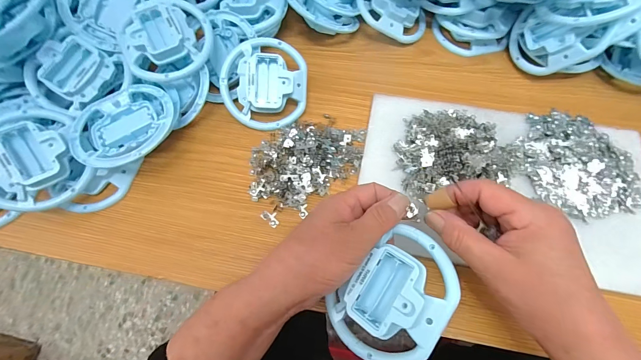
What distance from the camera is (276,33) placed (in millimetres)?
402

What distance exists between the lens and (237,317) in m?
0.212

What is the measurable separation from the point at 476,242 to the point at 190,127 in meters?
0.327

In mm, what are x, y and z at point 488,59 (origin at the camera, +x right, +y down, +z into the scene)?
(224, -161, 400)

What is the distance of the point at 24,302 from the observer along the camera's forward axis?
3.644 ft

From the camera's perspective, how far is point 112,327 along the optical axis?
3.306 feet

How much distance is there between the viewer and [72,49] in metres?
0.326

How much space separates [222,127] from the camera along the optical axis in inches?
14.45

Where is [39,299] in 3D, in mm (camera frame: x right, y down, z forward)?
(-1043, 443, 1112)

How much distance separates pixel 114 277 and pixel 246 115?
1.071 meters

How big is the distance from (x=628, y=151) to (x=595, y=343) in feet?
0.906

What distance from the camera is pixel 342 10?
1.305 feet

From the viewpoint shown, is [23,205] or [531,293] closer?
[531,293]

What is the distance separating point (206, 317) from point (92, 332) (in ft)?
3.691

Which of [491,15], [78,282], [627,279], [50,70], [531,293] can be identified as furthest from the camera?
[78,282]

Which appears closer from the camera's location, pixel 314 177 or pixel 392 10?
pixel 314 177

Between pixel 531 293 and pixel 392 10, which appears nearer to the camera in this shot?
pixel 531 293

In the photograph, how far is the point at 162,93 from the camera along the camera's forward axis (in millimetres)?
330

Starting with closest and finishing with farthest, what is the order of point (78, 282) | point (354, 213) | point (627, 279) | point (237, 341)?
point (237, 341) < point (354, 213) < point (627, 279) < point (78, 282)

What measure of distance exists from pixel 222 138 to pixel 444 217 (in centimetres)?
26.2

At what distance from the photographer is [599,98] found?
38.4 cm

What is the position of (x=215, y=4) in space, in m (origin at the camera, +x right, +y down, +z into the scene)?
(-0.133, -0.224, 0.382)

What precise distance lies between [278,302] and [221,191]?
16.3 centimetres
